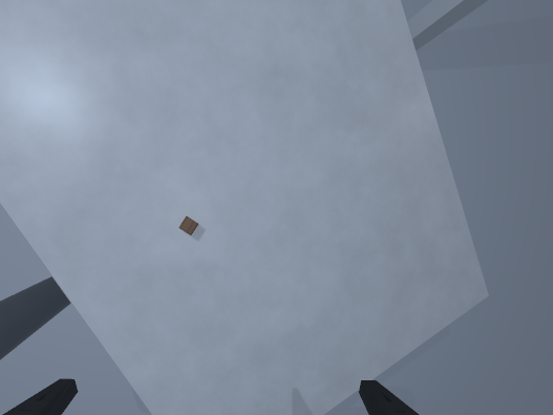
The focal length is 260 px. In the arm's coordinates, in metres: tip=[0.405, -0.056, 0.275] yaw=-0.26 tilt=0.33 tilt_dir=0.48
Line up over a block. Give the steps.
Block: pixel (188, 225)
Where the gripper would land: (191, 255)
Error right in the picture ≈ -0.004 m
Error up in the picture ≈ 0.045 m
Picture right, in the arm's axes = (cos(yaw), sin(yaw)) = (cos(-0.26), sin(-0.26)) = (0.966, -0.257)
Picture up, in the arm's axes = (-sin(yaw), cos(yaw)) = (0.257, 0.966)
Move = error right × picture right + error up × picture up = -0.004 × (0.966, -0.257) + 0.045 × (0.257, 0.966) = (0.008, 0.044) m
Goal = tip + move = (0.405, -0.056) + (0.008, 0.044) = (0.413, -0.012) m
Length of the move = √(0.008² + 0.044²) = 0.045 m
Lined up to begin with (within 0.02 m)? 0.045 ≥ 0.02, so no
